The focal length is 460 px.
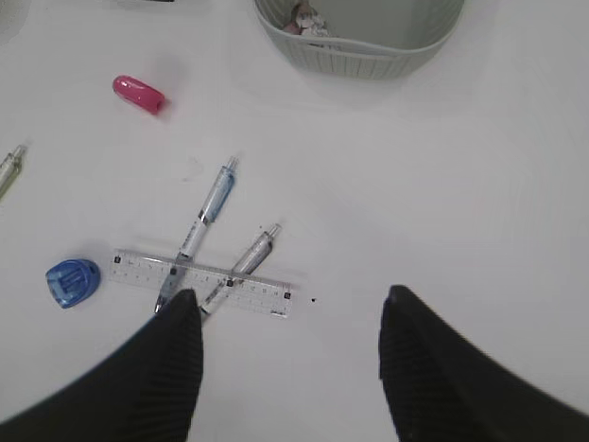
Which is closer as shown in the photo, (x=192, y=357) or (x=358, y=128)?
(x=192, y=357)

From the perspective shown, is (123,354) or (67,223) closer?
(123,354)

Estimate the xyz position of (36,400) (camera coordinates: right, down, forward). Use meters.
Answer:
(-0.228, 0.158, 0.418)

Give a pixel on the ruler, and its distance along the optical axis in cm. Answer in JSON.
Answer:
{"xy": [263, 295], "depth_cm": 39.6}

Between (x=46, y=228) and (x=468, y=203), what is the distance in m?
0.374

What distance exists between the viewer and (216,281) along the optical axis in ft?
1.310

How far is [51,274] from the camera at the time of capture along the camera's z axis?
402 mm

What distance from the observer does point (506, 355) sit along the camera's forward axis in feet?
1.264

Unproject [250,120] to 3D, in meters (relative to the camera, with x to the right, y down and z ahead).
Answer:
(-0.040, -0.090, 0.414)

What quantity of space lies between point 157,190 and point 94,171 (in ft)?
0.204

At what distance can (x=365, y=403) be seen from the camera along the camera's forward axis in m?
0.393

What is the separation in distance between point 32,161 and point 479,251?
40.6 centimetres

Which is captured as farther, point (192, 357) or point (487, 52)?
point (487, 52)

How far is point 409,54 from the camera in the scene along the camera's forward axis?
0.316 m

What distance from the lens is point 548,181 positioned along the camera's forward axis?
1.275 feet

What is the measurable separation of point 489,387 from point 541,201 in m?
0.361

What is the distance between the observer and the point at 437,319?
100 millimetres

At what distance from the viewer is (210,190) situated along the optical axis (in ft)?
1.354
